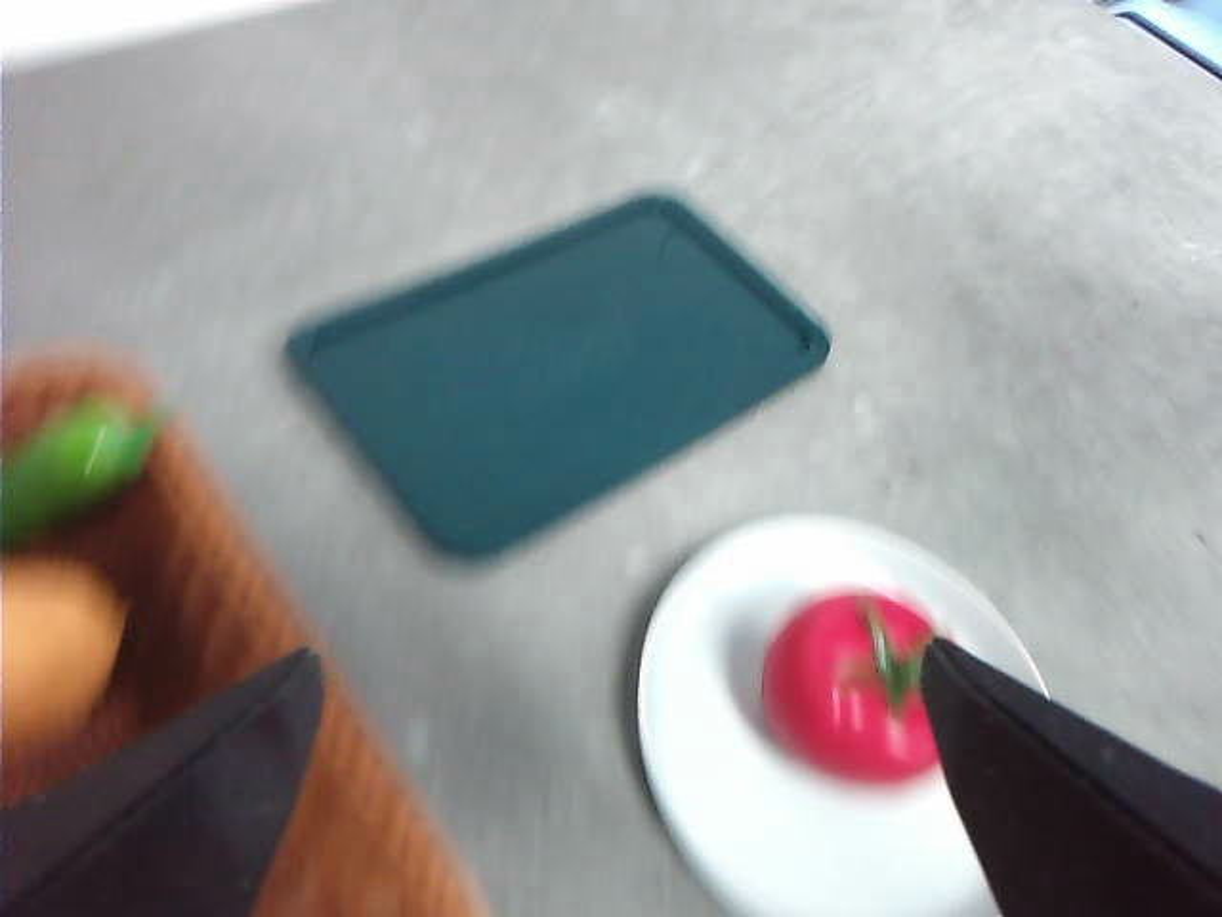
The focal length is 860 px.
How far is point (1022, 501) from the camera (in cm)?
47.5
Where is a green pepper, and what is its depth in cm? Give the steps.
Position in the image: (90, 449)
Endpoints: (45, 424), (95, 503)
Apparent size = √((95 − 45)² + (503 − 424)²) = 93 px
Actual size ≈ 3.2 cm
Distance from the camera = focal length × actual size ÷ apparent size = 860 × 3.2 ÷ 93 = 29.6 cm
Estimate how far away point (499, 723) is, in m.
0.351
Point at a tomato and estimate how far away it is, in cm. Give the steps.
Position in the image: (842, 667)
Endpoints: (845, 593), (851, 776)
Apparent size = √((851 − 845)² + (776 − 593)²) = 183 px
Actual size ≈ 7.0 cm
Distance from the camera = focal length × actual size ÷ apparent size = 860 × 7.0 ÷ 183 = 32.9 cm
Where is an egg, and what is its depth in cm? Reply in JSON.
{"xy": [65, 616], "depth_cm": 28.5}
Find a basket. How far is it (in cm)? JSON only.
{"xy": [214, 616], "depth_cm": 30.8}
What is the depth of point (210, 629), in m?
0.313
